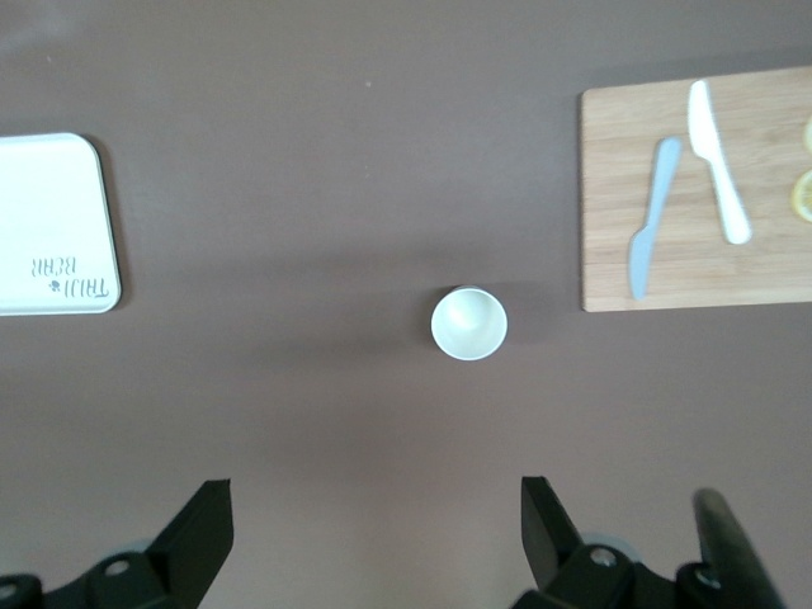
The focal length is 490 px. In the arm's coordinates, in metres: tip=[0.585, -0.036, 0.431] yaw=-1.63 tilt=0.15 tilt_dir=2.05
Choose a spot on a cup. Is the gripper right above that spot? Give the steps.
Cup: pixel (470, 320)
Spot straight below the gripper: (443, 286)
Error right in the picture ~ 0.031 m
Error up in the picture ~ -0.036 m
Picture right, in the arm's axes = (cos(yaw), sin(yaw)) = (cos(-1.63), sin(-1.63)) = (-0.059, -0.998)
Picture up, in the arm's axes = (-sin(yaw), cos(yaw)) = (0.998, -0.059)
Move = error right * picture right + error up * picture up = 0.031 * (-0.059, -0.998) + (-0.036) * (0.998, -0.059) = (-0.038, -0.029) m
Target = tip + move = (0.585, -0.036) + (-0.038, -0.029) = (0.547, -0.065) m
Distance to move = sqrt((-0.038)**2 + (-0.029)**2) = 0.048 m
Lined up (within 0.02 m)? 0.048 >= 0.02, so no
